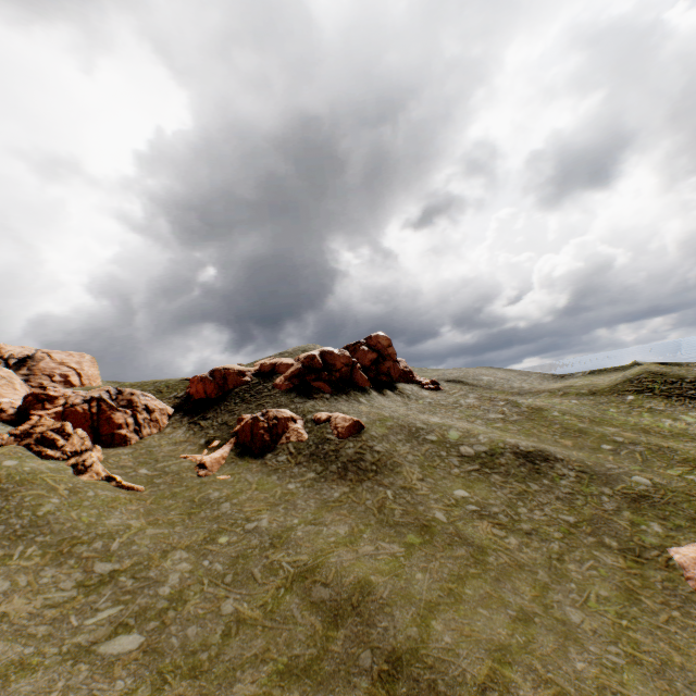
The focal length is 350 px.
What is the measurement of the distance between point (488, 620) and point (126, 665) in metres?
14.8

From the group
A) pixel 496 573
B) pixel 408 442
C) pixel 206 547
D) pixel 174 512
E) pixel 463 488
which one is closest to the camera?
pixel 496 573

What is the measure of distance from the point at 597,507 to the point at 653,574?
5.50 m

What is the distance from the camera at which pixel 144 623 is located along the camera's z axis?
49.4ft

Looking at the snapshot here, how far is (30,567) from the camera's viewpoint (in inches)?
659

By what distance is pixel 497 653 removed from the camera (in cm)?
1359

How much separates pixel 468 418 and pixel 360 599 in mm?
27750

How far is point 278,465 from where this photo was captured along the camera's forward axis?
94.9ft

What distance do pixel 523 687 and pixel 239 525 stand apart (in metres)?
16.2

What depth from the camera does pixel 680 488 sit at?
26.0 meters

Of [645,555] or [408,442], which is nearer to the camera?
[645,555]

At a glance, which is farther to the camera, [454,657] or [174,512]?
[174,512]

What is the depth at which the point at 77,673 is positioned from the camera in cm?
1280

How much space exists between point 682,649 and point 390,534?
13214 millimetres

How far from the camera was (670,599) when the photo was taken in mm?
17391

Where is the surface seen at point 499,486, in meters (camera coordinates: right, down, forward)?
(11.48, 10.49, 26.33)

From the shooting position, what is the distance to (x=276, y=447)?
1236 inches

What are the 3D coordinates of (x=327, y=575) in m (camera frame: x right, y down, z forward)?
(-1.02, 11.60, 17.72)

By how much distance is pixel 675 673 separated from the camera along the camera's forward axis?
530 inches

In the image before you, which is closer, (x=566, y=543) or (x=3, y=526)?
(x=3, y=526)

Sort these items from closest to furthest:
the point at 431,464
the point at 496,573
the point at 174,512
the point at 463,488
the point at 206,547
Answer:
the point at 496,573 → the point at 206,547 → the point at 174,512 → the point at 463,488 → the point at 431,464

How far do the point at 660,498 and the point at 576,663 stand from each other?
58.2 feet

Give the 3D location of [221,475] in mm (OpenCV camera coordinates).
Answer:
(-10290, 10379, 28266)
